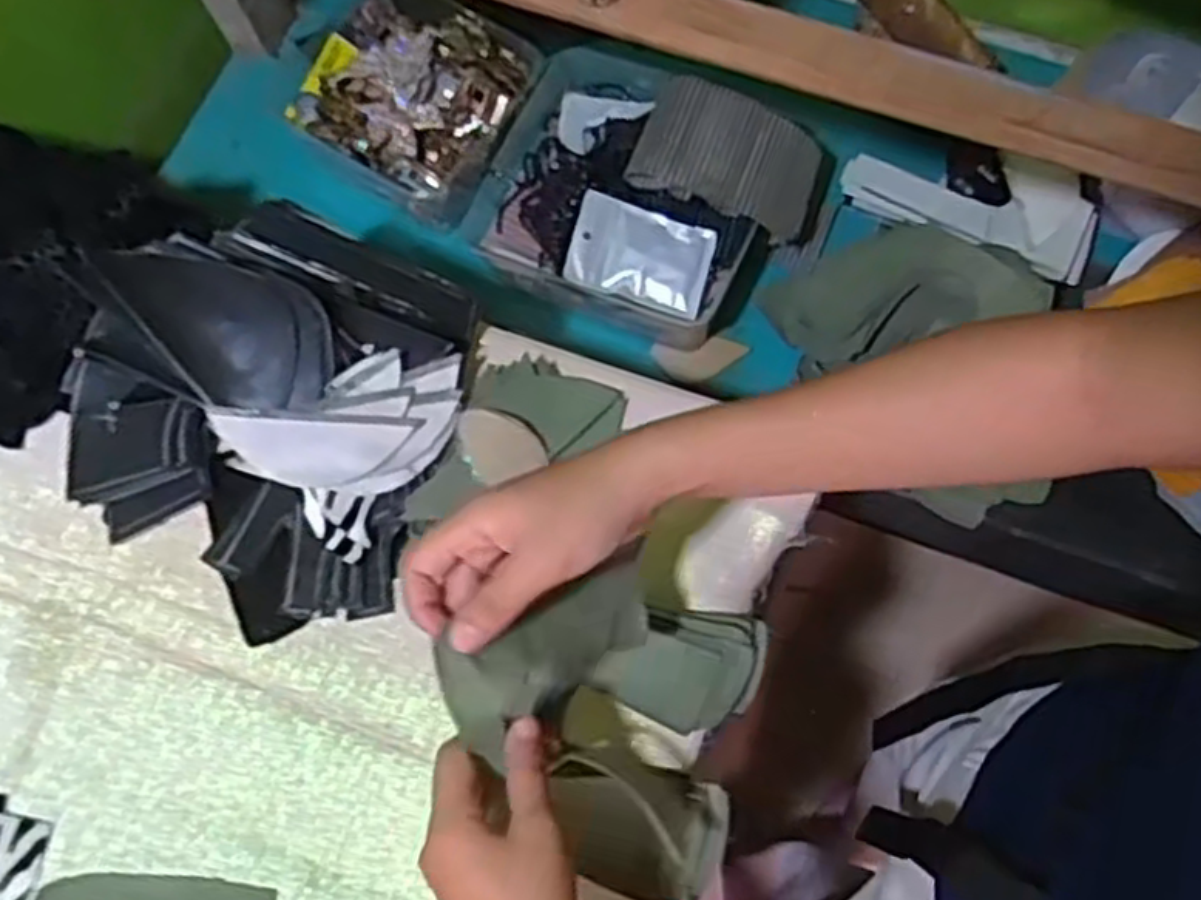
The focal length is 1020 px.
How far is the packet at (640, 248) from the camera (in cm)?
72.3
